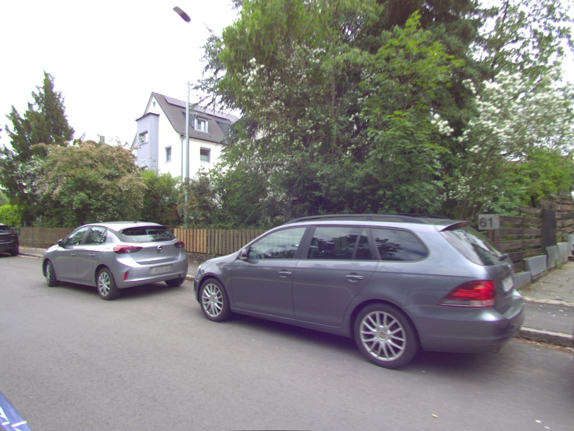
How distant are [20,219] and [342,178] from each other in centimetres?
2026

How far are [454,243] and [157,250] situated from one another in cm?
539

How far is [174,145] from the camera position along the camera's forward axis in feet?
96.9

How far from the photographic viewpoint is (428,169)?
7455 millimetres

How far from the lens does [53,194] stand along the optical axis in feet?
50.8

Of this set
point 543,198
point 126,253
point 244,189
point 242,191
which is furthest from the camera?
point 244,189

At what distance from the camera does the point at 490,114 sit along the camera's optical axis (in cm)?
591

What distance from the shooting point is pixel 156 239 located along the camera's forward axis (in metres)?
6.91

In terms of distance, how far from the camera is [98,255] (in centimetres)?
659

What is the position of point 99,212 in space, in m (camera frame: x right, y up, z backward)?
(-8.27, 0.14, -15.51)

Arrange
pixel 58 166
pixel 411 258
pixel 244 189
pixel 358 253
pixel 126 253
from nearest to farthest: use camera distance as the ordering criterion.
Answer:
1. pixel 411 258
2. pixel 358 253
3. pixel 126 253
4. pixel 244 189
5. pixel 58 166

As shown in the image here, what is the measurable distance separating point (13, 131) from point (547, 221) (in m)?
22.5

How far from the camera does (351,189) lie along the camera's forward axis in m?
7.92

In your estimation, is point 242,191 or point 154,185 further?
point 154,185

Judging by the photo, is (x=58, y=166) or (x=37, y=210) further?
(x=37, y=210)

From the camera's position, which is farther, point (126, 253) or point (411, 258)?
point (126, 253)

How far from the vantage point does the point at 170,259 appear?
6926 millimetres

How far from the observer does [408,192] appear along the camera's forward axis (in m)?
7.40

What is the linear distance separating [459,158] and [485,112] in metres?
2.72

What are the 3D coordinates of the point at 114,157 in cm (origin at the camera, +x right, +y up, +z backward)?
(-800, 261, -1631)

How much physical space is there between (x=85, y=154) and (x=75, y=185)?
1819mm

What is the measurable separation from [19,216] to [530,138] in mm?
23685

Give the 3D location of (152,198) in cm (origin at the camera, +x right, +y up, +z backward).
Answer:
(-893, 111, -2343)
